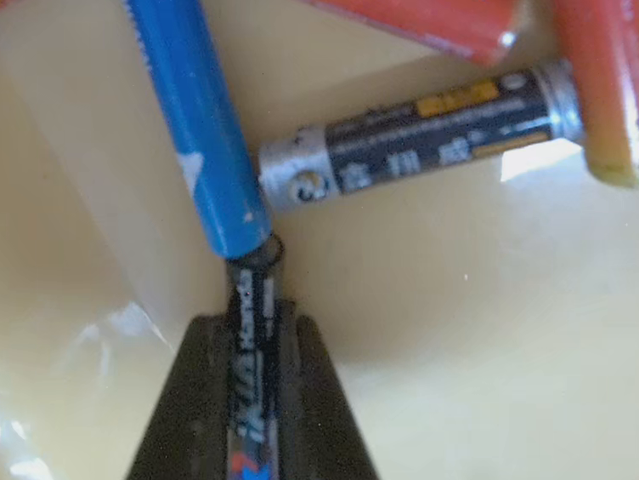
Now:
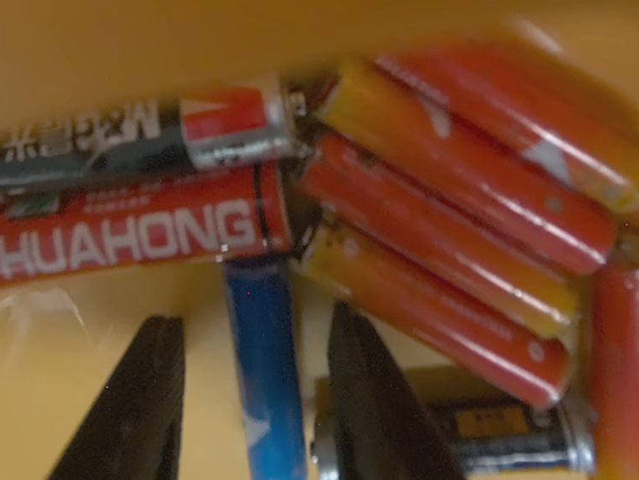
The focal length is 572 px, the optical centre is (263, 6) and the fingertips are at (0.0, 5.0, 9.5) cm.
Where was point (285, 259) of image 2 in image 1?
out of view
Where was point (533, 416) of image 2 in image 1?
[502, 80]
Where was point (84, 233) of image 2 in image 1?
out of view
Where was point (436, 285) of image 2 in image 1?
out of view
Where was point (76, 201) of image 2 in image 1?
out of view
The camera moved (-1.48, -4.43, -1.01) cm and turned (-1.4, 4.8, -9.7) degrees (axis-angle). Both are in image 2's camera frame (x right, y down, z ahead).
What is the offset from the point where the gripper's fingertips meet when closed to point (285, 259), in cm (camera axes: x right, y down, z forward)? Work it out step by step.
Match in image 1: out of view, so can't triangulate
Depth ≈ 8.1 cm
Right of the camera ≈ 0.3 cm
Down from the camera ≈ 3.3 cm
Offset = (right, down, depth) - fingertips = (0.3, 3.3, 8.1) - (0.0, 5.0, 9.5) = (0.3, -1.7, -1.4) cm
Is that point where the fingertips would close? no
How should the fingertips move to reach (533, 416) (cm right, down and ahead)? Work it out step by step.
Match in image 1: (502, 80)
Lens distortion: small
With the camera's turn undone = (502, 80) rotated by (1.4, -4.8, 9.7) degrees = (433, 98)
Parallax in y = 98 - 416 = -318 px
Pixels from centre = 98 - 6 = 92 px
Depth = (focal length * move down - pixels from centre * move ahead) / parallax = (572 * (-4.43) - 92 * (-1.01)) / (-318) = (-2533.96 - (-92.92)) / (-318) = -2441.04 / (-318) = 7.7 cm
Right of the camera ≈ 3.6 cm
Down from the camera ≈ 5.2 cm
Offset = (right, down, depth) - fingertips = (3.6, 5.2, 7.7) - (0.0, 5.0, 9.5) = (3.6, 0.2, -1.8) cm
Is that point where the fingertips would close? maybe
